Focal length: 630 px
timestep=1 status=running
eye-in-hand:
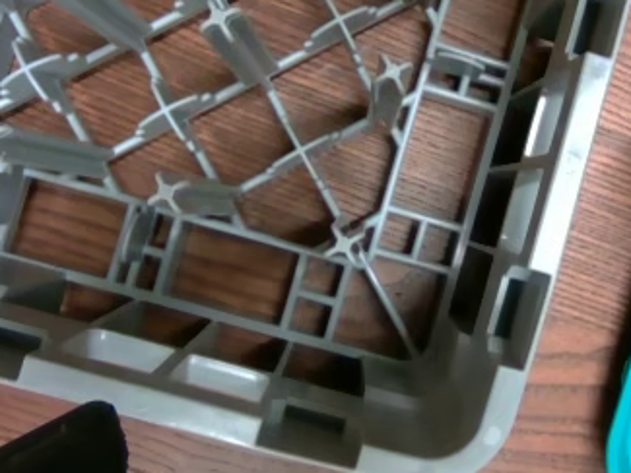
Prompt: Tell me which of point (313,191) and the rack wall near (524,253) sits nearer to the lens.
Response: the rack wall near (524,253)

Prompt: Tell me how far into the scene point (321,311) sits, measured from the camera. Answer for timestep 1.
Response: 26.8 cm

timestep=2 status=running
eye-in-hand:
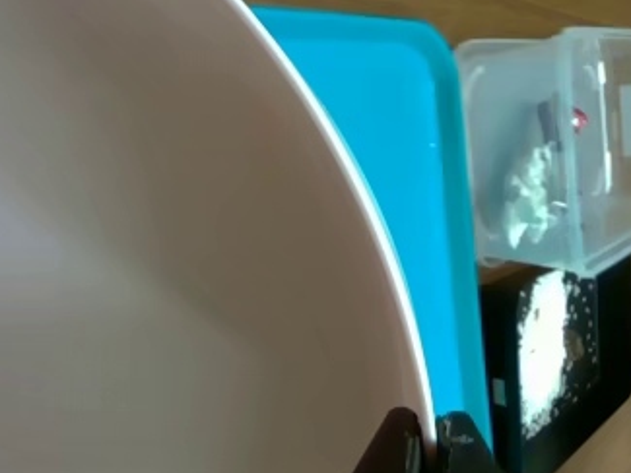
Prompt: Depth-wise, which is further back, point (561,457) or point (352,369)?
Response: point (561,457)

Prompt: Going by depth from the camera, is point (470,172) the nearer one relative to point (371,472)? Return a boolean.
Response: false

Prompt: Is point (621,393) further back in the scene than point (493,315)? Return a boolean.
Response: true

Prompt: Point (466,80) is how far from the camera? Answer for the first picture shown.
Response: 25.4 cm

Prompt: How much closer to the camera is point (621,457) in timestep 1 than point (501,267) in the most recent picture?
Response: 28.9 cm

